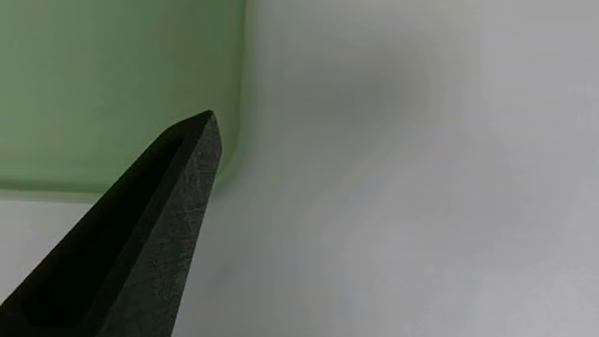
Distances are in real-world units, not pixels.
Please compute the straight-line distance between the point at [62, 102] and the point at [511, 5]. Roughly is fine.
Estimated: 223 mm.

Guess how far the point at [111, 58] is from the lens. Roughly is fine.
The point at [111, 58] sits about 329 mm away.

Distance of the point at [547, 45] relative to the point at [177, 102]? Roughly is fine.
The distance is about 183 mm.

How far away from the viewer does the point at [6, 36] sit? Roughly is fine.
I'd say 337 mm.

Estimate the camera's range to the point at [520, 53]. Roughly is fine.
Estimated at 302 mm.

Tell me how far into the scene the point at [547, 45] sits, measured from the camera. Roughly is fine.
300 mm, roughly.

